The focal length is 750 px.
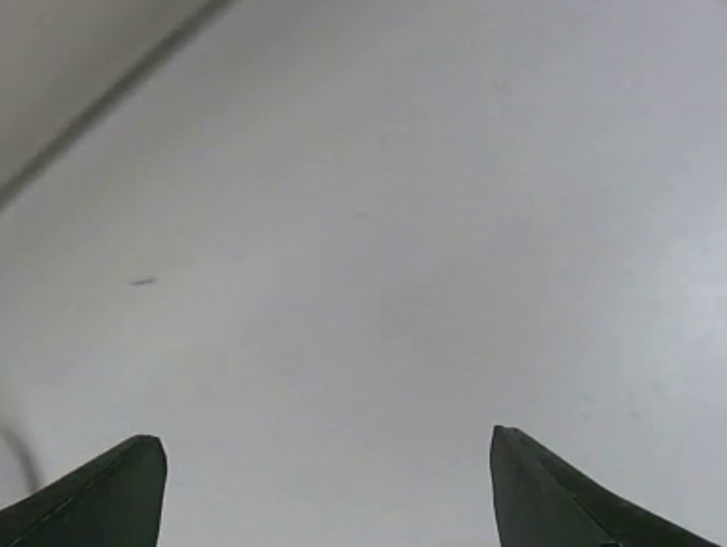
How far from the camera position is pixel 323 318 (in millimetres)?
369

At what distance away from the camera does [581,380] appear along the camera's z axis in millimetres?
299

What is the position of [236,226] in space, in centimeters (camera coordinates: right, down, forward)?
(-6.9, -2.5, 41.0)

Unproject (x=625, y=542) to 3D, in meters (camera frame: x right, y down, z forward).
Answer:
(0.031, 0.032, 0.086)

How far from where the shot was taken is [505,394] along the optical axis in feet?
1.028

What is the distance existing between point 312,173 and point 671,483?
0.224 meters

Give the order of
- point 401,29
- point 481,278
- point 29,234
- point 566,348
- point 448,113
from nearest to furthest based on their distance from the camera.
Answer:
1. point 566,348
2. point 481,278
3. point 448,113
4. point 401,29
5. point 29,234

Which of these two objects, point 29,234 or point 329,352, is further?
point 29,234

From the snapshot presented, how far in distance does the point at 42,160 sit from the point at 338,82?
0.808ft

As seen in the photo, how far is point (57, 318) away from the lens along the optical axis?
47.1 cm

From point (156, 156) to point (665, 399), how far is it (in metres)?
0.317

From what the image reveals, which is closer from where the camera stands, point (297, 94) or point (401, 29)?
point (401, 29)

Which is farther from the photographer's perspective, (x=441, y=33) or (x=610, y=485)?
(x=441, y=33)

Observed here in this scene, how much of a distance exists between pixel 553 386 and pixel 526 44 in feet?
0.502

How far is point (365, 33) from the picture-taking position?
39.4 centimetres

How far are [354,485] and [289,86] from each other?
0.213 meters

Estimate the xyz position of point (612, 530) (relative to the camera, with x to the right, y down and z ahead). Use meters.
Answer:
(0.031, 0.031, 0.089)

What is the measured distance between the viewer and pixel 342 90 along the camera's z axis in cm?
39.3

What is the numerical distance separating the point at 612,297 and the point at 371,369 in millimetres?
112

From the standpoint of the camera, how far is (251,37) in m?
0.436

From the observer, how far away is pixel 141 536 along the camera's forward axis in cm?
12.7

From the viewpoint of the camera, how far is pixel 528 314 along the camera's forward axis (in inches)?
12.46

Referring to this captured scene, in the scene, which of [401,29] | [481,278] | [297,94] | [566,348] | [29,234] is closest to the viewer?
[566,348]
